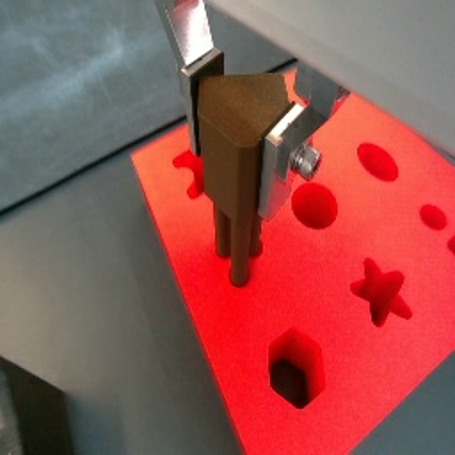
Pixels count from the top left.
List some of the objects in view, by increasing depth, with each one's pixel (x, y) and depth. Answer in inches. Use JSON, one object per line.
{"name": "dark block", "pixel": [235, 112], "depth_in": 4.6}
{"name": "dark block", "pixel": [38, 409], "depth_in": 6.8}
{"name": "red shape sorter board", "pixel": [347, 303], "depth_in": 7.1}

